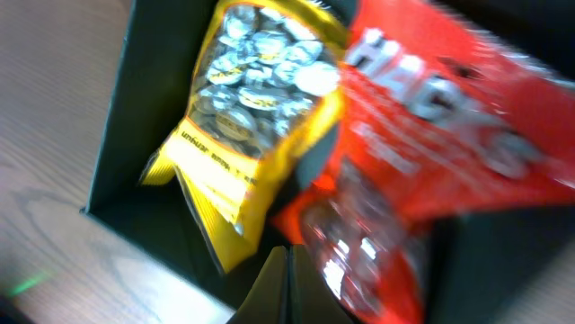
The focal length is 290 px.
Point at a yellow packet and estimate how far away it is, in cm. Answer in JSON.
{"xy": [266, 102], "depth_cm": 16.3}
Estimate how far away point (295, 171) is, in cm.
20.0
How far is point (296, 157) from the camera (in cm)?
18.1
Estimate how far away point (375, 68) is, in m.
0.120
